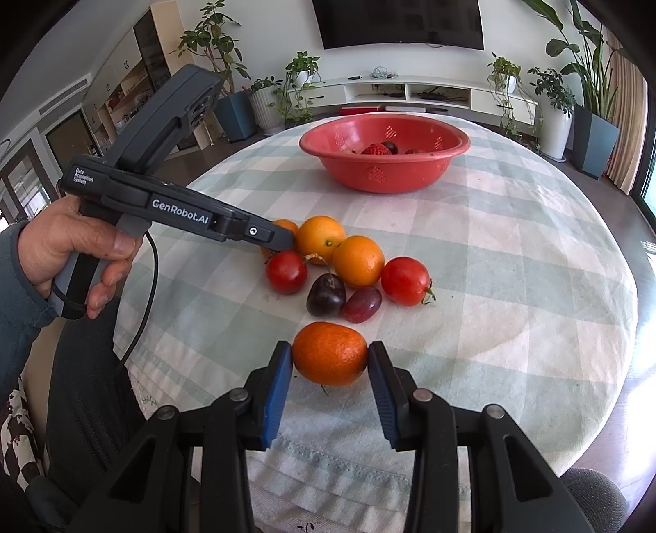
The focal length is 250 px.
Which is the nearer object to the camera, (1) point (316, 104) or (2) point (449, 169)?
(2) point (449, 169)

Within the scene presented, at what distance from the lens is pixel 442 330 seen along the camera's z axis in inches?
5.87

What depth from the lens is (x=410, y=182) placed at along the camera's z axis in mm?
224

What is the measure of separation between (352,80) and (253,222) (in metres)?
2.137

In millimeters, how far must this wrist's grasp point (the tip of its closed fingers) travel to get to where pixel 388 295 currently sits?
59

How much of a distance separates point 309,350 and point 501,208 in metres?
0.243

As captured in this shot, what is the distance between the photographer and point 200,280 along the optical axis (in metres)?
0.221

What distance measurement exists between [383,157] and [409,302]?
122mm

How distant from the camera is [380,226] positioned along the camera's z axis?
0.222 meters

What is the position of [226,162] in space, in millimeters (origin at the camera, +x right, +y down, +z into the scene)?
(-205, -246, 432)

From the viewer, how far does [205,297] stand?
20.6 cm

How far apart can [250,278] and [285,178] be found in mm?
178

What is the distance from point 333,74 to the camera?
1681mm

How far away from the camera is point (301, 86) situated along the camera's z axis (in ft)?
5.418

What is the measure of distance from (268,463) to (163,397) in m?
0.097

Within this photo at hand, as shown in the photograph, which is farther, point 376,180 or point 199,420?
point 376,180

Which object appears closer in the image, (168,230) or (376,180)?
(376,180)

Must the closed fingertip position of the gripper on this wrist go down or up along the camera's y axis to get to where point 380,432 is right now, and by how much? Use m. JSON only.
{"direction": "down", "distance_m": 0.042}

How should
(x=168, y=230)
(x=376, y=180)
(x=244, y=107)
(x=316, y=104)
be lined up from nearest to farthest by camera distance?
(x=376, y=180) → (x=168, y=230) → (x=316, y=104) → (x=244, y=107)

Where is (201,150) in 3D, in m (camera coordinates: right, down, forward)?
(-1.560, -1.646, 2.487)

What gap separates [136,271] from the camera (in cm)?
25.6

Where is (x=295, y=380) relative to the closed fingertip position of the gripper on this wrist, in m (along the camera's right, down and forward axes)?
(-0.021, 0.022, 0.016)

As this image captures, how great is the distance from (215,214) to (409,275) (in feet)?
0.397

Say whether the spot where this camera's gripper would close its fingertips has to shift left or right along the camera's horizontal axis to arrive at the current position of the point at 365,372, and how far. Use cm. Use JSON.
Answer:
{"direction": "right", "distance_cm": 2.0}

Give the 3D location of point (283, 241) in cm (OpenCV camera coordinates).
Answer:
(-3.5, -3.3, 18.7)

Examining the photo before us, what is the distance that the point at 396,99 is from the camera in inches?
60.17

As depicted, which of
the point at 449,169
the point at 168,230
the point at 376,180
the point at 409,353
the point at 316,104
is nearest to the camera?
the point at 409,353
